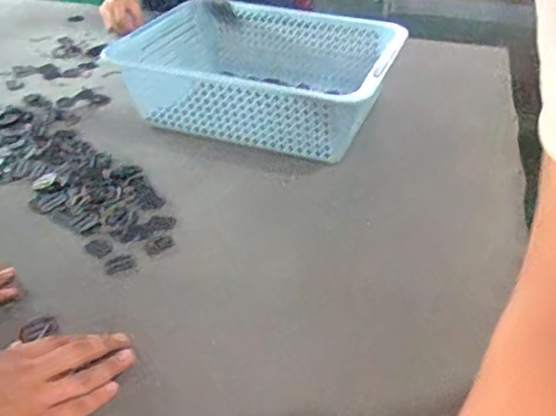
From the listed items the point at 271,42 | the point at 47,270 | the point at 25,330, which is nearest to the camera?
the point at 25,330

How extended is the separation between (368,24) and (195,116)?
31.5 cm

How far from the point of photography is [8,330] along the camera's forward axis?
1.769 ft

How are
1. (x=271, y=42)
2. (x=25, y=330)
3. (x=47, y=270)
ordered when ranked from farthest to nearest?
(x=271, y=42)
(x=47, y=270)
(x=25, y=330)

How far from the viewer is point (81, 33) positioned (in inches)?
45.76

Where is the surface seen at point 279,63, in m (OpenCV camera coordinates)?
(0.004, -0.257, 0.976)

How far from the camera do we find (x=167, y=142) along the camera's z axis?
82.2cm

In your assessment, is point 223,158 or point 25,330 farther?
point 223,158

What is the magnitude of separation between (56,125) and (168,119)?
173mm

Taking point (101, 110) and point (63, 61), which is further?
point (63, 61)

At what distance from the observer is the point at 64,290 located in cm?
58.6

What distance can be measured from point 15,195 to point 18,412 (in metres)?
0.41

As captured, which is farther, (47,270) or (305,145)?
(305,145)

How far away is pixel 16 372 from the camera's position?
0.44 metres

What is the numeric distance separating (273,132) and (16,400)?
0.47m

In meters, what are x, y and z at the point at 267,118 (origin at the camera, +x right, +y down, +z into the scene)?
(-0.014, -0.122, 0.753)

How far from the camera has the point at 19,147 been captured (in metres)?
0.81

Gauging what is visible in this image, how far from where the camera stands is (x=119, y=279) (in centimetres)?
60.8

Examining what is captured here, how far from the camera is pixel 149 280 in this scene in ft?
2.02

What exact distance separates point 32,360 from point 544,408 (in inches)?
14.90

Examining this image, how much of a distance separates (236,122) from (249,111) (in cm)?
3.3

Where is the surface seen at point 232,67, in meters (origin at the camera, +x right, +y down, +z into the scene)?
(-0.078, -0.247, 0.969)

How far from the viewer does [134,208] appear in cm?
69.1
